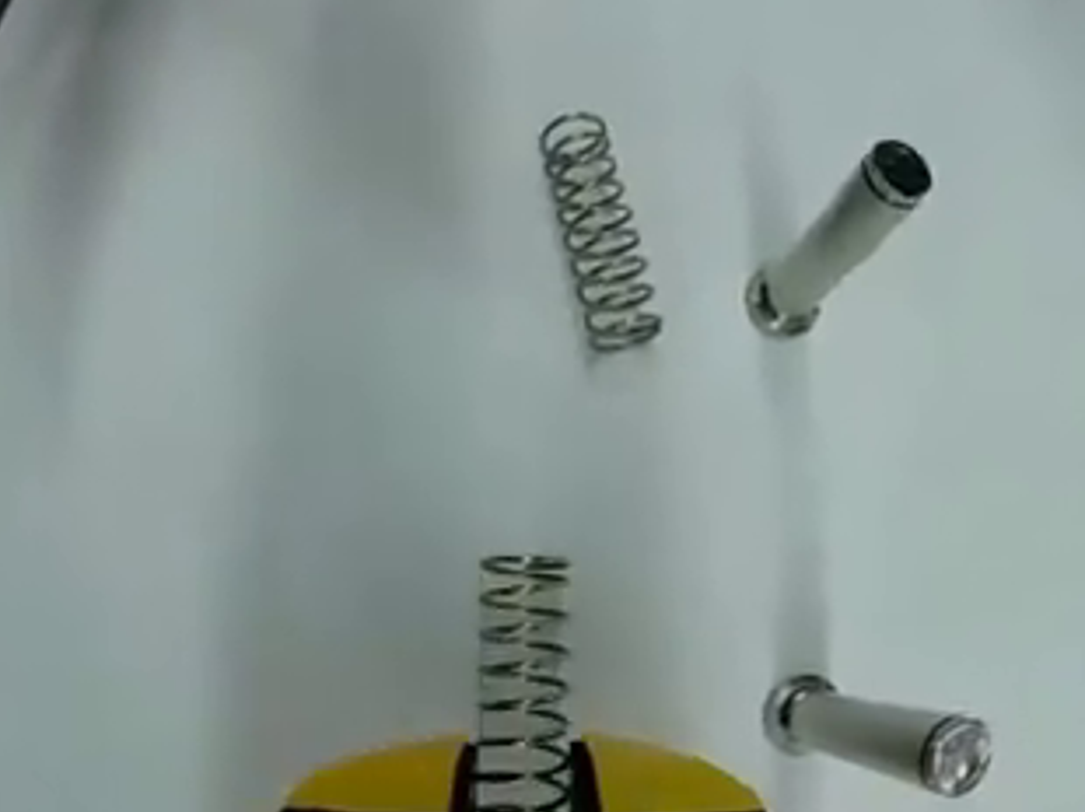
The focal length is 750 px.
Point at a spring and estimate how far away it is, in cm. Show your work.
Position in the image: (530, 663)
Edges: (477, 705), (565, 705)
Size in the image = 565 - 477 = 88 px
True size: about 1.7 cm
Depth = focal length * true size / size in the image = 750 * 1.7 / 88 = 14.5 cm
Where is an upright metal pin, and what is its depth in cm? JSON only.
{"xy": [880, 733], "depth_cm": 9.5}
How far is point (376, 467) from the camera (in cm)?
14.5
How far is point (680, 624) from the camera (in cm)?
13.8
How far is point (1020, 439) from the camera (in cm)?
15.0
